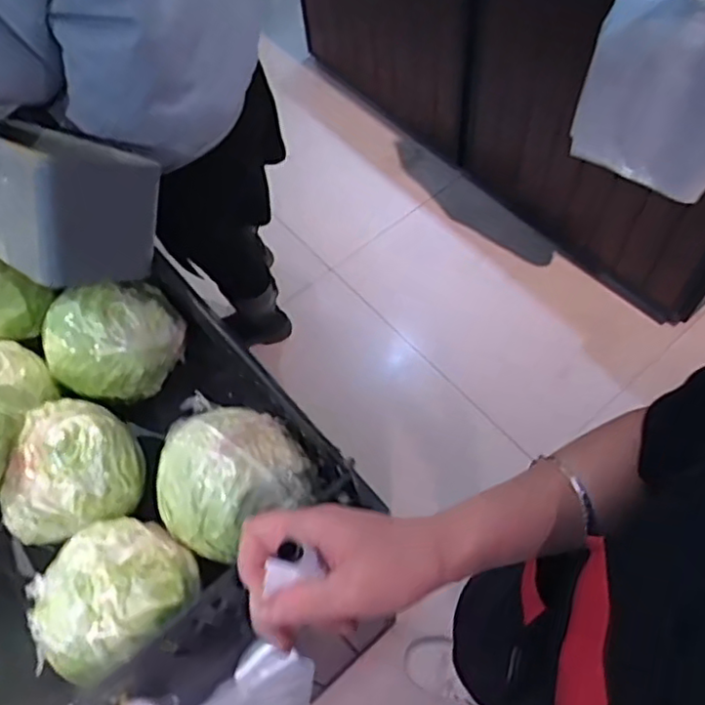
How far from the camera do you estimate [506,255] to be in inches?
69.63

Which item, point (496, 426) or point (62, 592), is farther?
point (496, 426)

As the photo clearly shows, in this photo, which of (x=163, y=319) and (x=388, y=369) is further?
(x=388, y=369)

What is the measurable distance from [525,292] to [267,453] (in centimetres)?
127.8

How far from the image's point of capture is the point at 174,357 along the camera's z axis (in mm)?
746

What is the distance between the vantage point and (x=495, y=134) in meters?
1.716

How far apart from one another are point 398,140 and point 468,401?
87.9 cm

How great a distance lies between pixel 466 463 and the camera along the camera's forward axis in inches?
64.08

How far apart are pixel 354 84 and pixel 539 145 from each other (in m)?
0.663

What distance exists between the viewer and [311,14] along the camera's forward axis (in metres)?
1.975

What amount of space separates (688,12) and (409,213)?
912 mm

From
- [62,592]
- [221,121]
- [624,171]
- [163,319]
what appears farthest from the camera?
[624,171]

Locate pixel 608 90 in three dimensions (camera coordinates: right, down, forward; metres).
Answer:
(0.495, -0.507, 1.221)

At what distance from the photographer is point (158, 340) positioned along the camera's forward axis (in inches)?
28.36

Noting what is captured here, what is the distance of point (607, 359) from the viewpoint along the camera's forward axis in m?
1.663

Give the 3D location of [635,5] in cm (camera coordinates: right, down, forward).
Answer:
(50.3, -61.7, 111.8)

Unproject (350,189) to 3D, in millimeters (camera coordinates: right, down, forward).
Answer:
(-7, -493, 1946)

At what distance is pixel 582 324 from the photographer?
1.697 metres

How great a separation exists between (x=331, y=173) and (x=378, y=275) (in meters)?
0.398

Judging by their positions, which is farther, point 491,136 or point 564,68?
point 491,136

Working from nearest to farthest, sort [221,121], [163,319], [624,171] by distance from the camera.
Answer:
[163,319] → [221,121] → [624,171]

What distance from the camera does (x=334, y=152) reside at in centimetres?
196.7

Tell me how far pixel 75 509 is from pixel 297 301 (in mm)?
1180
